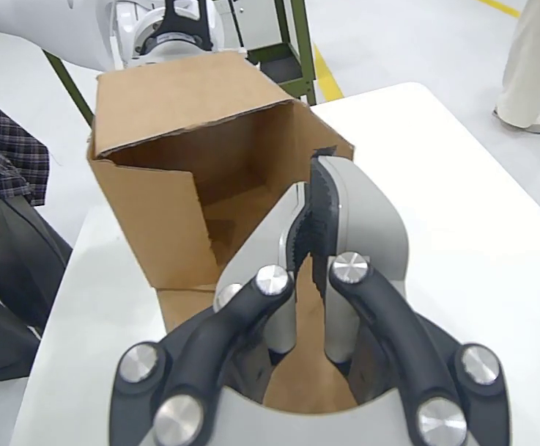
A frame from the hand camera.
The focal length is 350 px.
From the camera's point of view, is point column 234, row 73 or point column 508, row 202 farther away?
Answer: point column 508, row 202
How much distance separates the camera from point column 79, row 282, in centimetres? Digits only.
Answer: 49.9
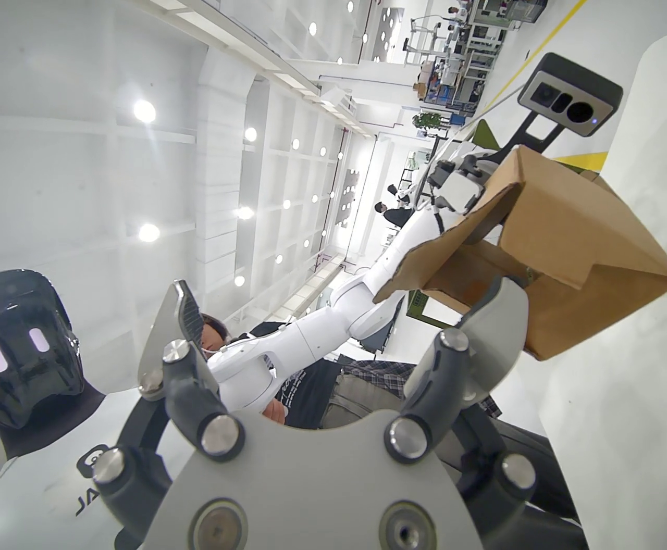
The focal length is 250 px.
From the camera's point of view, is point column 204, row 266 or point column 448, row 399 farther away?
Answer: point column 204, row 266
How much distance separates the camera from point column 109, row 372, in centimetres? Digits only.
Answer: 366.9
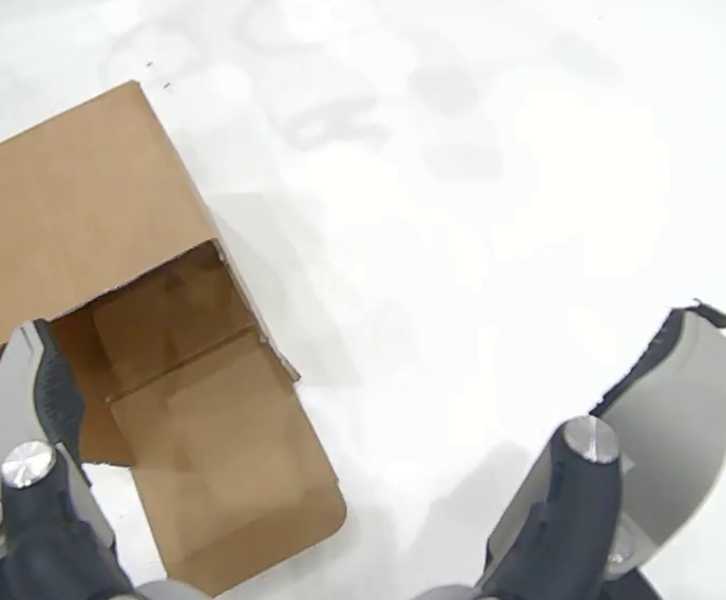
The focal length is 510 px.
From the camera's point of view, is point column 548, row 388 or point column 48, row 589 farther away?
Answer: point column 548, row 388
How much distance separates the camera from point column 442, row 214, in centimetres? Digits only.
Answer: 25.5
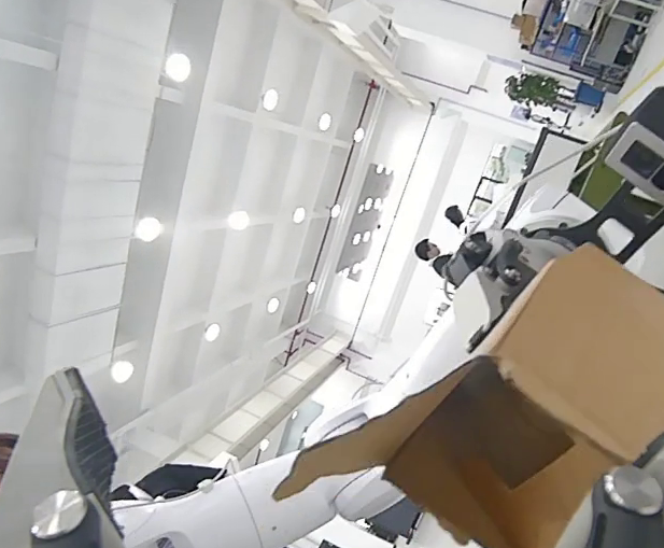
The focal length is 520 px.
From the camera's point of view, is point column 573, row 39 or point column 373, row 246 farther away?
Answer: point column 373, row 246
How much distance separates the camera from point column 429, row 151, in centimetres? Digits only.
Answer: 651.5
